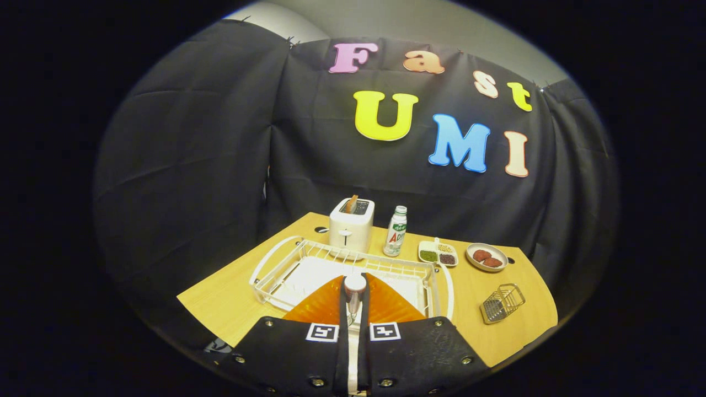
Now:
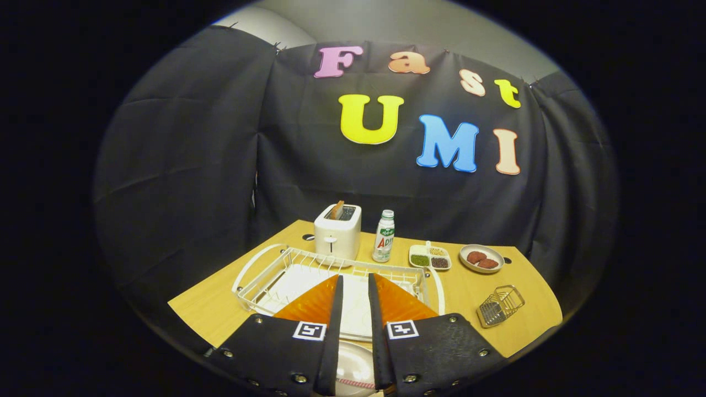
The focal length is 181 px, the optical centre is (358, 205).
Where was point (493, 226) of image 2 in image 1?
[500, 226]
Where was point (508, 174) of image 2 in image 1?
[517, 176]
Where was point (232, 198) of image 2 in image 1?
[244, 190]
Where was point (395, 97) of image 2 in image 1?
[409, 95]
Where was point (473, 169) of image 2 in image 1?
[483, 169]
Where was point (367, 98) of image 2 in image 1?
[382, 95]
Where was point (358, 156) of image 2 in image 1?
[371, 152]
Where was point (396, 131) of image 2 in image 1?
[409, 129]
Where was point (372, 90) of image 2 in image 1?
[387, 87]
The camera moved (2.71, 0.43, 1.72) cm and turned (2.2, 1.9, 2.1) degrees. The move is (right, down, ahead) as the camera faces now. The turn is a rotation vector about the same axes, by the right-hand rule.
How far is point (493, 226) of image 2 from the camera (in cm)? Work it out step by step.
In image 1: (500, 226)
Lens distortion: too large to triangulate
Depth by eye ≈ 78.3 cm
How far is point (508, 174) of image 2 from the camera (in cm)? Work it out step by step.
In image 1: (517, 176)
Lens distortion: too large to triangulate
Depth by eye ≈ 72.9 cm
